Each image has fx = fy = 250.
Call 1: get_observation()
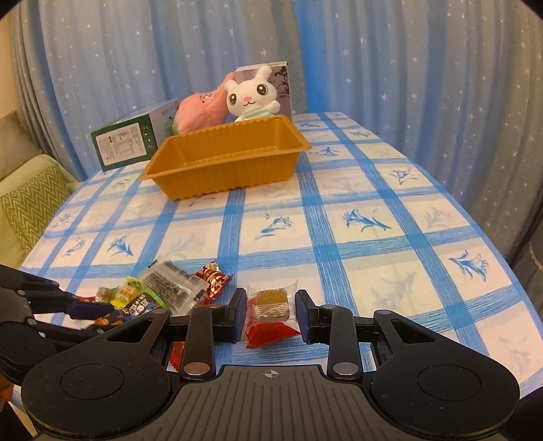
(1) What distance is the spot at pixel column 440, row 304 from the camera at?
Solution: ~8.1 in
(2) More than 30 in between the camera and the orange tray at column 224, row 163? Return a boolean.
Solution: False
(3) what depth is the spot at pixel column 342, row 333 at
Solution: ~3.0 in
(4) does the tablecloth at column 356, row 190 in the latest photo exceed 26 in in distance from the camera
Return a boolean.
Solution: False
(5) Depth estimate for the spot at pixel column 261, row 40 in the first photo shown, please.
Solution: ~24.5 in
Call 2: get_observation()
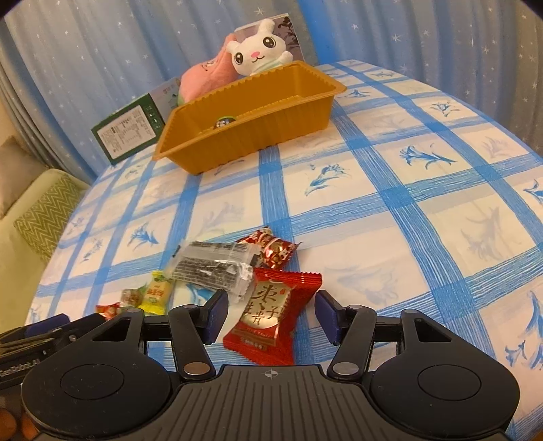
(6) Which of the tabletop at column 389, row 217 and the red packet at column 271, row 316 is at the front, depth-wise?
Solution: The red packet
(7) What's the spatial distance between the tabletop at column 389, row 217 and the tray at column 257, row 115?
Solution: ~7.8 in
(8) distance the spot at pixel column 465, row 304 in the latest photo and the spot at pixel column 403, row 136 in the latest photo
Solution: ~8.9 in
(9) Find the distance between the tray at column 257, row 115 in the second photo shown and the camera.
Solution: ~11.3 in
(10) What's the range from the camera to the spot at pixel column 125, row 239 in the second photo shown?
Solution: ~12.3 in
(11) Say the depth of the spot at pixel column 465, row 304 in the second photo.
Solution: ~5.1 in
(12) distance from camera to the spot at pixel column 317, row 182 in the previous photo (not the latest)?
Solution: ~16.2 in
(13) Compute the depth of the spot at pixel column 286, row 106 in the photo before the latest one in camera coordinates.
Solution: ~23.5 in
